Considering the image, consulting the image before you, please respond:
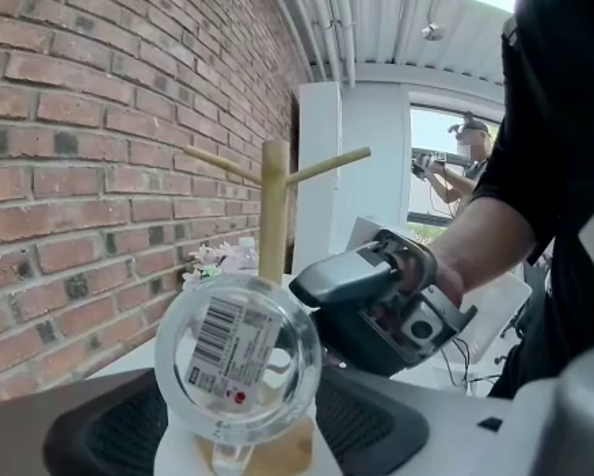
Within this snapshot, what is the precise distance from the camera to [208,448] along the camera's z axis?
0.505ft

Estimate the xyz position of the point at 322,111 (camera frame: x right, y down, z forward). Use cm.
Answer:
(19.4, -83.7, 132.6)

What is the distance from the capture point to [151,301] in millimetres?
361

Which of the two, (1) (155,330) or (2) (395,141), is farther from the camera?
(2) (395,141)

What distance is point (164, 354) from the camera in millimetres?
57

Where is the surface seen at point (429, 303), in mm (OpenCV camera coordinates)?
(111, 49, 157)

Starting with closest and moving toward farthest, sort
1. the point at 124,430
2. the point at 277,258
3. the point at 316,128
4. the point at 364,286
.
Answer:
the point at 124,430
the point at 364,286
the point at 277,258
the point at 316,128

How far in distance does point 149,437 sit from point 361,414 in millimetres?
81

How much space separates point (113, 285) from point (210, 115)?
1.753 feet

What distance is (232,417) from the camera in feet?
0.186

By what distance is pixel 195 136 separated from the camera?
1.597ft

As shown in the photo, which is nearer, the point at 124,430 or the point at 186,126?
the point at 124,430

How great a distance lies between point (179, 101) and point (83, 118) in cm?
25.9

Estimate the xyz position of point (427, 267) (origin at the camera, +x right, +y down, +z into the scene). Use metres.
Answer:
(0.110, 0.021, 0.165)

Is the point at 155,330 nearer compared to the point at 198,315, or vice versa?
the point at 198,315

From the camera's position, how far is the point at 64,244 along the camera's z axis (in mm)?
185

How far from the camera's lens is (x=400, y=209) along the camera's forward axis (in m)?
2.529

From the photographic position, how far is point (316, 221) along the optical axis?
1.418 meters

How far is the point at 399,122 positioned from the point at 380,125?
252mm

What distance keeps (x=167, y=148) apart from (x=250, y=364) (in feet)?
1.633

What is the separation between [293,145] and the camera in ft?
4.865

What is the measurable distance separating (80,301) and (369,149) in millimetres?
435

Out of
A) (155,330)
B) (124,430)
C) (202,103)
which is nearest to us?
(124,430)
